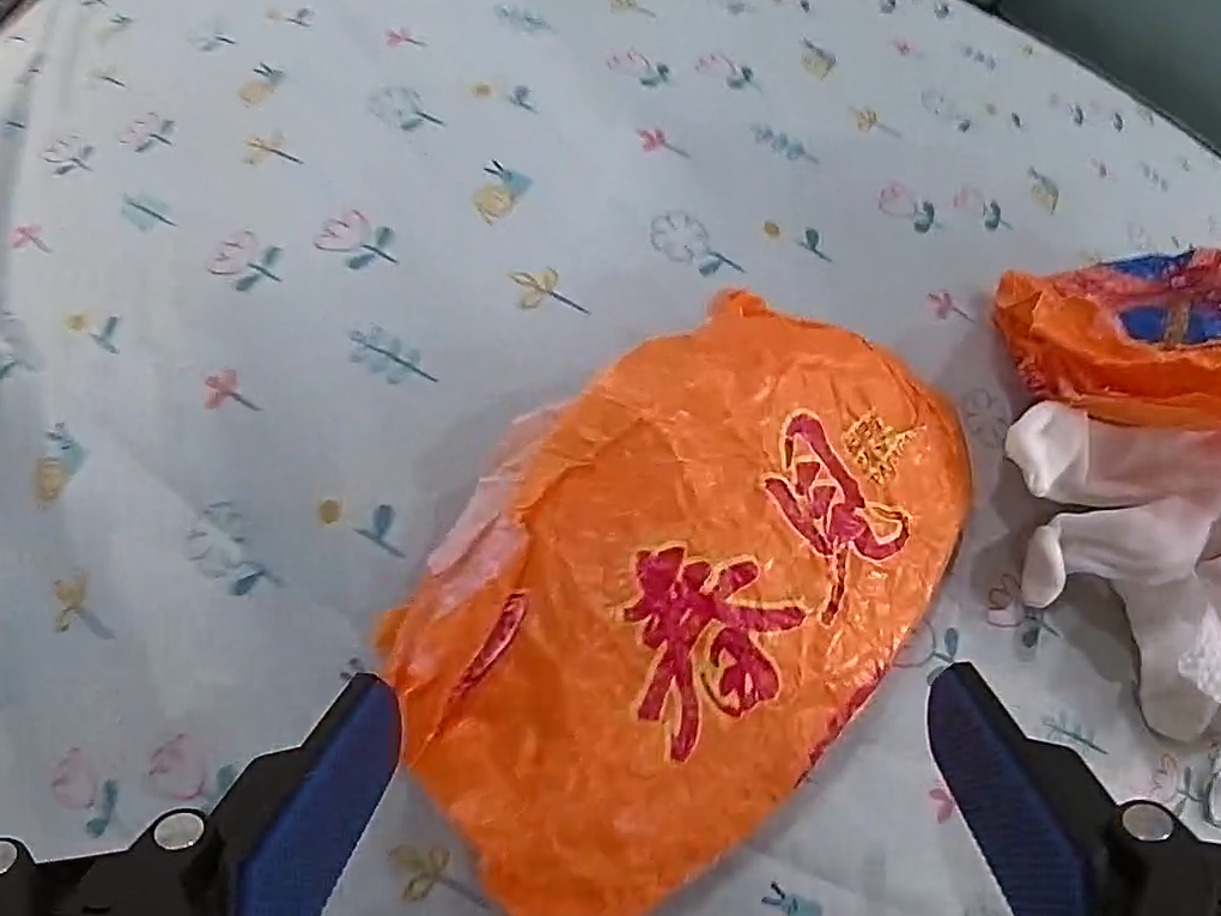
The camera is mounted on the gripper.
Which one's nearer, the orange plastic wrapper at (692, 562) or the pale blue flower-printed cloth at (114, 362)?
the orange plastic wrapper
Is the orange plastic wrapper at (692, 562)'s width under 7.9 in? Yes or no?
yes
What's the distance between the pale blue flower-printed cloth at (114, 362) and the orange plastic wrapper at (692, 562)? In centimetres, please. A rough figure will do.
15 cm
